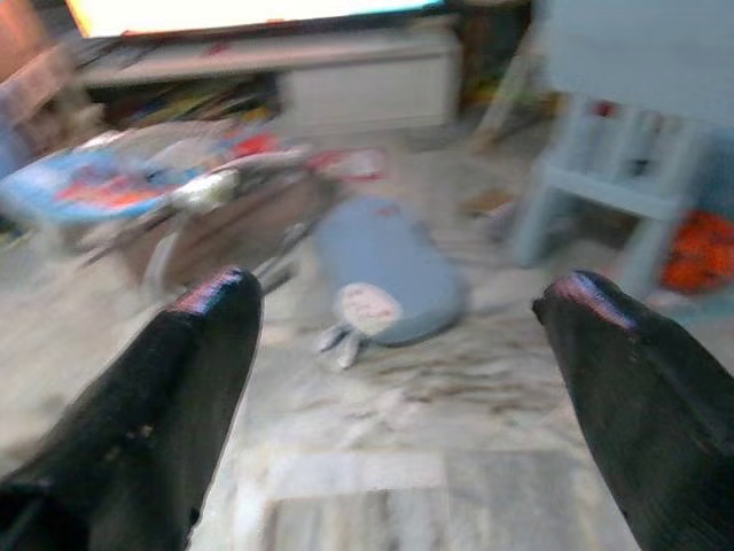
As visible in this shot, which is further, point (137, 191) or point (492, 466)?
point (137, 191)

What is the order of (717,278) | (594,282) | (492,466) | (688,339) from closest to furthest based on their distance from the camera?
(688,339) → (594,282) → (492,466) → (717,278)

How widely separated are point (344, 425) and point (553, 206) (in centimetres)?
63.6

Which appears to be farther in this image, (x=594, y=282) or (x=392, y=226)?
(x=392, y=226)

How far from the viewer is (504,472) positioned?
807mm

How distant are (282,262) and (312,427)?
1.518 feet

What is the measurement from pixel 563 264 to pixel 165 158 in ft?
3.379

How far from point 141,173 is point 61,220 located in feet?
1.096

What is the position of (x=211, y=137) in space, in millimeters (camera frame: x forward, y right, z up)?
(1306, -433, 371)

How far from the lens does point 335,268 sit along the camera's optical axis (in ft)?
3.558

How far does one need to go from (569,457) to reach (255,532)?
1.799 feet

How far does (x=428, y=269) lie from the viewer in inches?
40.82

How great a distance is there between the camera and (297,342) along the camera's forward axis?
1.015 meters

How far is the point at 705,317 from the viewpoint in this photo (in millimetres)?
988

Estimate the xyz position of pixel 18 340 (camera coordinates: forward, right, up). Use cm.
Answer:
(107.5, -80.0, -16.1)

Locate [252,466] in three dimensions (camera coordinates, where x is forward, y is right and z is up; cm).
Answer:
(83.4, -20.3, -35.0)

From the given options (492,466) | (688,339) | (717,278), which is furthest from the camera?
(717,278)

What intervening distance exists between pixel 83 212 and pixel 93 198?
0.119 m

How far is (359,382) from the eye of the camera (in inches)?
36.83

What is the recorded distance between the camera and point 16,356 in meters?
1.038

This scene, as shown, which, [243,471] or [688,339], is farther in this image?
[243,471]

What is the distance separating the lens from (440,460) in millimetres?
825

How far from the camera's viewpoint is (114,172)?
3.555ft
